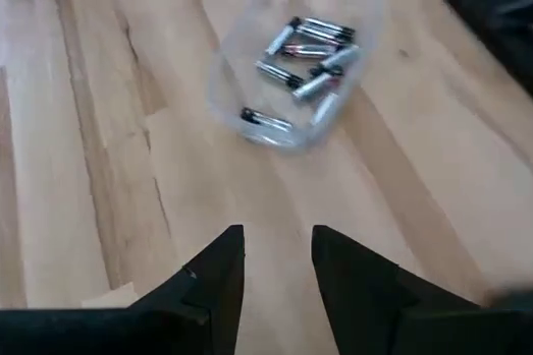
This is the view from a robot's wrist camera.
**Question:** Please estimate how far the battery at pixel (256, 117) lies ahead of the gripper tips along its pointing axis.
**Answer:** roughly 171 millimeters

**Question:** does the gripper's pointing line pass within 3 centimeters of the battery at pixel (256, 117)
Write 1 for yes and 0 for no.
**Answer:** 1

